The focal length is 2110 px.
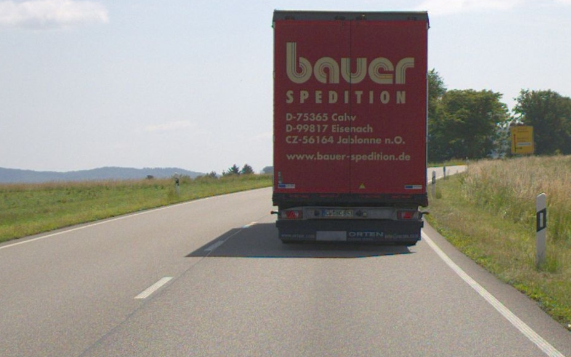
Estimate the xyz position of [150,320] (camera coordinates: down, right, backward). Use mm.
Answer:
(1304, -1249, -19486)

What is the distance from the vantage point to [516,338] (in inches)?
710

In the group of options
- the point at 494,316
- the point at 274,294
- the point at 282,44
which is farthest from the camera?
the point at 282,44

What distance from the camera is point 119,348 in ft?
54.9

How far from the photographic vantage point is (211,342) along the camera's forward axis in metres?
17.3

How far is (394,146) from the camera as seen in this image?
1332 inches

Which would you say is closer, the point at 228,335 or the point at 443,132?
the point at 228,335

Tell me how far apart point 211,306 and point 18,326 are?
2956mm

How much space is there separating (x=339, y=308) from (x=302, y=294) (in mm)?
2055

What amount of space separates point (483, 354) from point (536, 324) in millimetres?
3102

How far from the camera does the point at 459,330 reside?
18.8 metres

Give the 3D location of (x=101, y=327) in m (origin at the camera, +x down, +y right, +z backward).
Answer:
(1.32, -1.64, -18.85)

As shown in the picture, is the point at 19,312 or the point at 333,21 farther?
the point at 333,21

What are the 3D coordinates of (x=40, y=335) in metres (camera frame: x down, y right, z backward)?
(1.34, -2.10, -18.13)

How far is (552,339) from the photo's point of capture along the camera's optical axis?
58.9ft

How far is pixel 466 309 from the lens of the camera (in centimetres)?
2143

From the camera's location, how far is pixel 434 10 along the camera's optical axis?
3376 cm

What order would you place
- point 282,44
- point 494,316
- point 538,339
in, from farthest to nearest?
point 282,44, point 494,316, point 538,339

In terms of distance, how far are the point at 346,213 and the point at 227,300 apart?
11.7m

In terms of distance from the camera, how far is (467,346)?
17.2m

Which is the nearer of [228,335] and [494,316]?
[228,335]

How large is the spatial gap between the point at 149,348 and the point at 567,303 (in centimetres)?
672

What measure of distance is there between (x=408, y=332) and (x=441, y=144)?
1525 cm
